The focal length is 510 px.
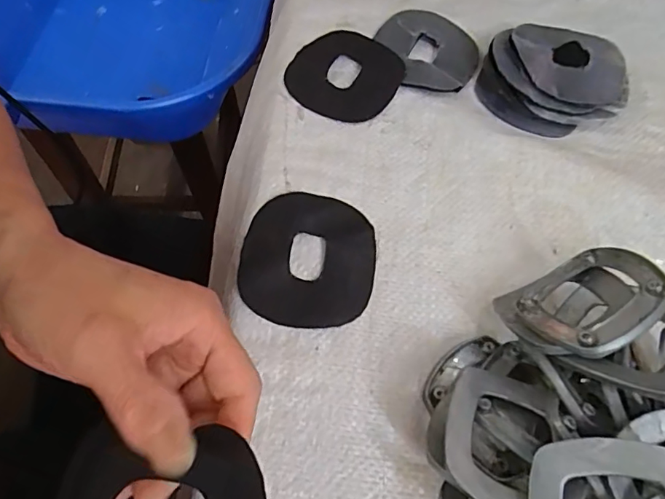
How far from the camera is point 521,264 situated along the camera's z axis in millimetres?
309

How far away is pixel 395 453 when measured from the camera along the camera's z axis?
0.258 meters

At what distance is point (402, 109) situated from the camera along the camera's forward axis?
1.148 feet

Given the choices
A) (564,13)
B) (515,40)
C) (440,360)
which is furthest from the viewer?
(564,13)

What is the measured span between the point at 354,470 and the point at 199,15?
72.0cm

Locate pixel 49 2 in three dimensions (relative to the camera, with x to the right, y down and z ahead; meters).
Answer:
(-0.433, -0.377, 0.728)

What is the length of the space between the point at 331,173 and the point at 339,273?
0.068m

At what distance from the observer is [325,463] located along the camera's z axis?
253 mm

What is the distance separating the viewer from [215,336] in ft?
0.681

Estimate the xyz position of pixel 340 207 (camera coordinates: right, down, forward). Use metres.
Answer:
(0.005, -0.026, 0.313)

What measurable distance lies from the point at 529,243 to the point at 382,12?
21.2 cm

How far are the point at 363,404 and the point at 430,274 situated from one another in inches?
3.25

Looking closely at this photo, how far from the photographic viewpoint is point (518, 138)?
0.347 m

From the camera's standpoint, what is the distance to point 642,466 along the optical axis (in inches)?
8.20

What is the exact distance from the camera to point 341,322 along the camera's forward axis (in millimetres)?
280

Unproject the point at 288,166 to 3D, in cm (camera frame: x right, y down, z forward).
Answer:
(-2.9, -5.3, 32.1)

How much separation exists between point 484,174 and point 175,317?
8.72 inches

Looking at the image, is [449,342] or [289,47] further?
[289,47]

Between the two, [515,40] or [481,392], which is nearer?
[481,392]

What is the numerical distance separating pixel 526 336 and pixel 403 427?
0.244ft

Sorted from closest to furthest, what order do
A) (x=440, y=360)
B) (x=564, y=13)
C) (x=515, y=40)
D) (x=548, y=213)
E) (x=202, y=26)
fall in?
(x=440, y=360) → (x=548, y=213) → (x=515, y=40) → (x=564, y=13) → (x=202, y=26)

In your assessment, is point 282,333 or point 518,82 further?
point 518,82

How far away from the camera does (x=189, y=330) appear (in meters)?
0.203
